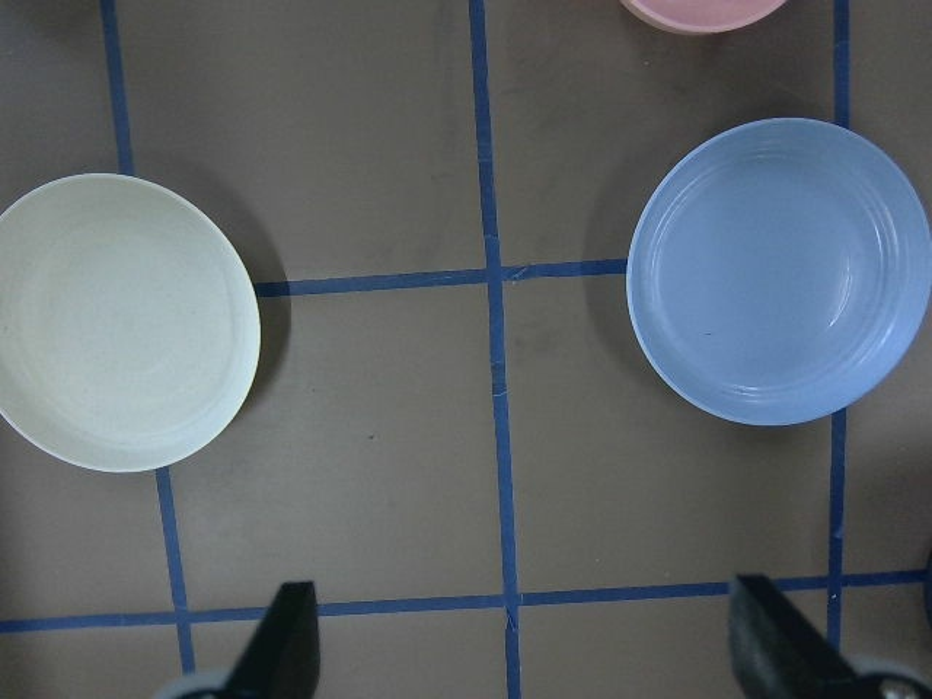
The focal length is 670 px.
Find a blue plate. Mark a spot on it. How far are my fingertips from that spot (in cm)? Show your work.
Where the fingertips would meet: pixel (520, 598), depth ≈ 16.0 cm
Blue plate: pixel (781, 255), depth ≈ 46.1 cm
Forward = object depth - fingertip depth = 46.1 - 16.0 = 30.1 cm
Right of the fingertips ≈ 19.9 cm
Down from the fingertips ≈ -12.1 cm
Straight-line distance = √(forward² + right² + down²) = √(30.1² + 19.9² + (-12.1)²) = 38.1 cm
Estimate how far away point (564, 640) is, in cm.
50.6
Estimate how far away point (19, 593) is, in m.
0.50
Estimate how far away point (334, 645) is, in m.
0.51
